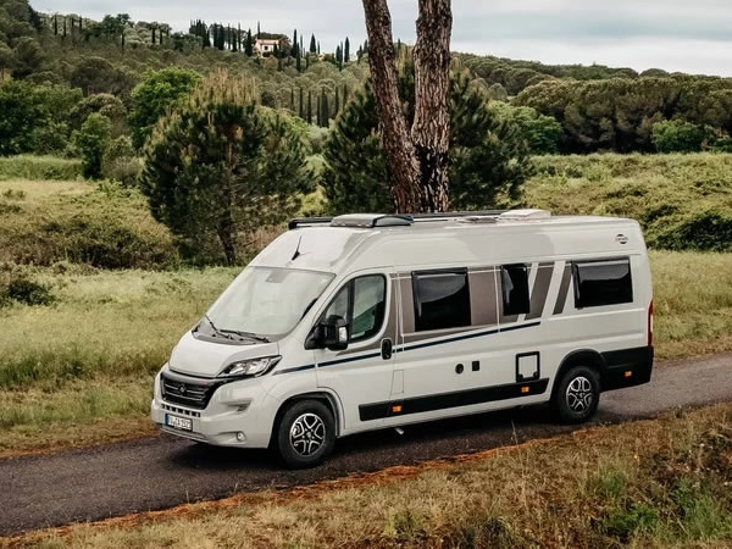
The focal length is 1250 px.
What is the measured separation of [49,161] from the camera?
244 feet

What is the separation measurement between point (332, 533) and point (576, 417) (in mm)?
5284

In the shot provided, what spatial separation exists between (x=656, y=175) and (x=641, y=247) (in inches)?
1884

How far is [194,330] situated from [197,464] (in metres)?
1.44

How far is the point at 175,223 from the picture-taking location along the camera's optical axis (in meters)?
34.6

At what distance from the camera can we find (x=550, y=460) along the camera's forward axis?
1034cm

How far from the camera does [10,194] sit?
50.9m

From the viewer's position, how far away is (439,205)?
684 inches

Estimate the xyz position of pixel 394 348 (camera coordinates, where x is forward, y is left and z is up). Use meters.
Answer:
(11.80, -0.27, -0.70)

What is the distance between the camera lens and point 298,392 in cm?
1118

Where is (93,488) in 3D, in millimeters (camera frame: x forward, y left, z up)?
(10578, 2302, -1808)

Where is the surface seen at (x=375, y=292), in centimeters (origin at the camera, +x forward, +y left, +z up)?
(1177, -9, -17)

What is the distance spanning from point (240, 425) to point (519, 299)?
3324 millimetres

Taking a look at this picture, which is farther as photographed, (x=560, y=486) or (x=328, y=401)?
(x=328, y=401)

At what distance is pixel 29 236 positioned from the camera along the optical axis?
3691 centimetres

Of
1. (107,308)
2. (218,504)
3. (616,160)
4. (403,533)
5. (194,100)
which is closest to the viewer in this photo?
(403,533)

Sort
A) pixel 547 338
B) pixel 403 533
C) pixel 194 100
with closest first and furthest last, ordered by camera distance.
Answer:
pixel 403 533 < pixel 547 338 < pixel 194 100

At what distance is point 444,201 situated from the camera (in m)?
17.5

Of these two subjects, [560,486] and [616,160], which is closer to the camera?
[560,486]

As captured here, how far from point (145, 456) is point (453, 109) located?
21687mm

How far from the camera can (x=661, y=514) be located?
357 inches

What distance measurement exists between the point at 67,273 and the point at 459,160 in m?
10.4

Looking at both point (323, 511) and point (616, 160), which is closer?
point (323, 511)
